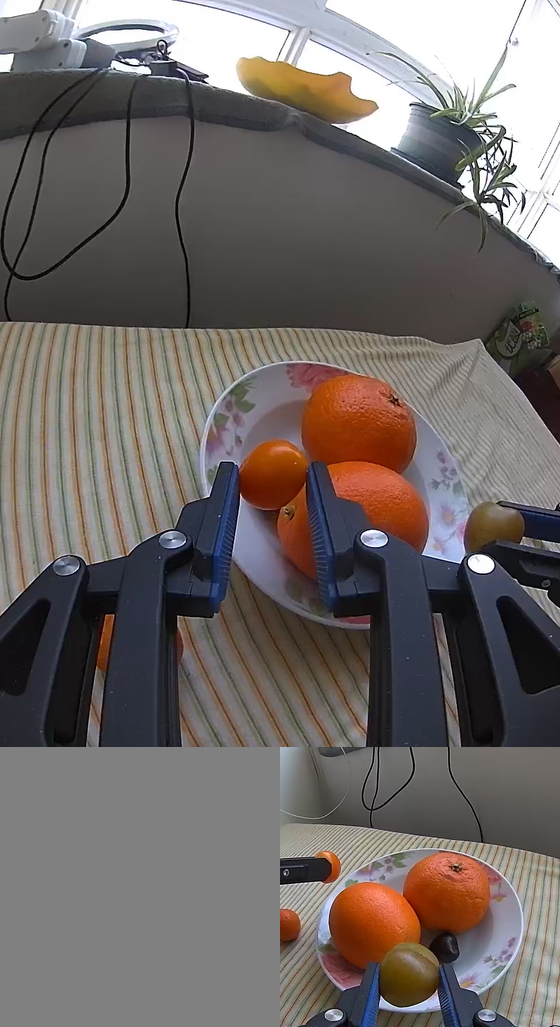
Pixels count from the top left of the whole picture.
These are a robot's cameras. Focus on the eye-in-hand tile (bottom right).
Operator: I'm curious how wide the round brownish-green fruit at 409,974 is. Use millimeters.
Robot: 28 millimeters, roughly.
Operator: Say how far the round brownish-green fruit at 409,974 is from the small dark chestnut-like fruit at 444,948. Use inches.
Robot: 3.1 inches
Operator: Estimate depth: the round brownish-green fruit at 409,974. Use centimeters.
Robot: 10.4 centimeters or so.
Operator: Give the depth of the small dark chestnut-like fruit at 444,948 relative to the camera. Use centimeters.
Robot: Roughly 17.8 centimeters from the viewpoint.
